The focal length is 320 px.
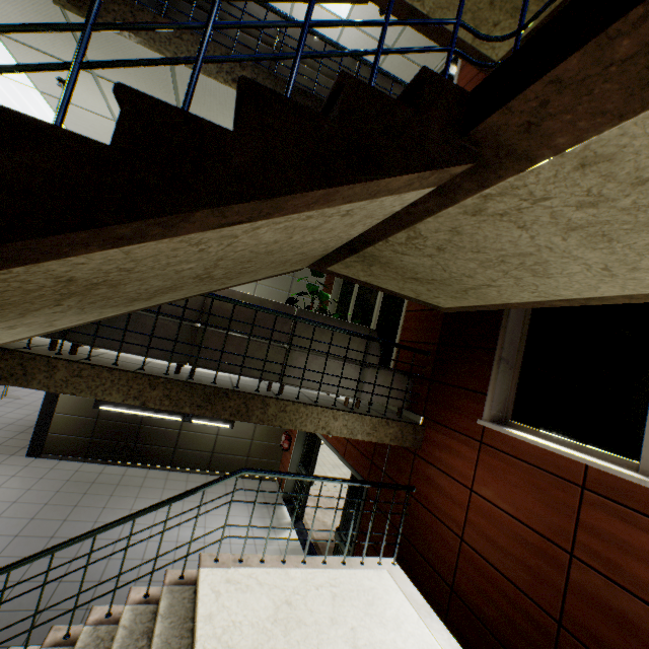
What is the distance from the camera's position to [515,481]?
297 centimetres

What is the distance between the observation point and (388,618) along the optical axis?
3197 millimetres

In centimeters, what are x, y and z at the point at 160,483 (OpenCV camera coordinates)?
(-408, 395, 808)

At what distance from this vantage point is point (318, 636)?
2805 millimetres

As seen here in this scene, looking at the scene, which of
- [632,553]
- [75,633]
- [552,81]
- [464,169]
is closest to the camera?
[552,81]

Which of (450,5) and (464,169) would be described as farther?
(450,5)

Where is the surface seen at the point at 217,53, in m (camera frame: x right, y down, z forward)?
(-1.13, -2.86, 3.42)

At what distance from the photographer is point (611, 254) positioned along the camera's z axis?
1.82 m

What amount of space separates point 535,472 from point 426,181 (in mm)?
2788

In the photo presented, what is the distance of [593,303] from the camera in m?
2.69

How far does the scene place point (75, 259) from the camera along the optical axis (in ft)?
3.49

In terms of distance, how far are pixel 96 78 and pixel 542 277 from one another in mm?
5525

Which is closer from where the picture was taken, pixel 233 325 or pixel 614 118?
pixel 614 118

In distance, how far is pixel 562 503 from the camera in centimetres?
258

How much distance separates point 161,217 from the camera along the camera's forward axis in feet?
2.99

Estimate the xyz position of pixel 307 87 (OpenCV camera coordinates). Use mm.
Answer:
(-207, -2933, 4020)

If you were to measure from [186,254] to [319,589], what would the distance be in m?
3.65

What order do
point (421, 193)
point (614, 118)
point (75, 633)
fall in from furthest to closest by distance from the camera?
point (75, 633)
point (421, 193)
point (614, 118)

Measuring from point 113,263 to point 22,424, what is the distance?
11.9 metres

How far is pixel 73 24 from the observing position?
921 millimetres

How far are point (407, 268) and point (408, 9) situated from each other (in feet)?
12.0

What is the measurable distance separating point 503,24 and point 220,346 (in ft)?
17.1

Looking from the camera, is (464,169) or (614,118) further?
(464,169)
